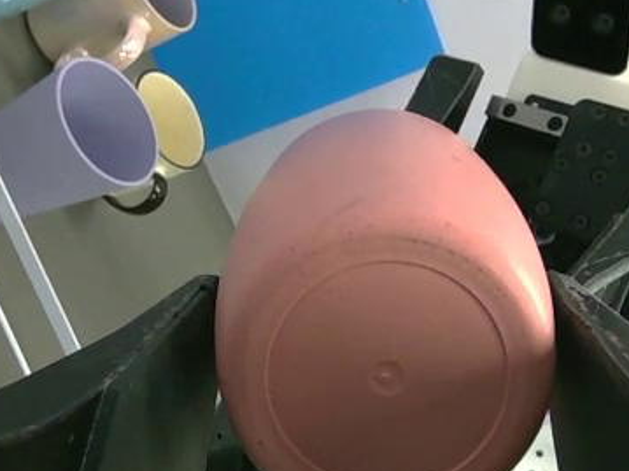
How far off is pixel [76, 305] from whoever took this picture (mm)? 548 mm.
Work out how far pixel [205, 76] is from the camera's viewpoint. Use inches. 29.4 in.
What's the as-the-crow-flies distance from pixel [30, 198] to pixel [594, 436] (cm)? 43.0 cm.
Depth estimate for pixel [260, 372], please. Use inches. 4.3 in.
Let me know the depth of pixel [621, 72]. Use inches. 10.0 in.
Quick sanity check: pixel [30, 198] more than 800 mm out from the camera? No.
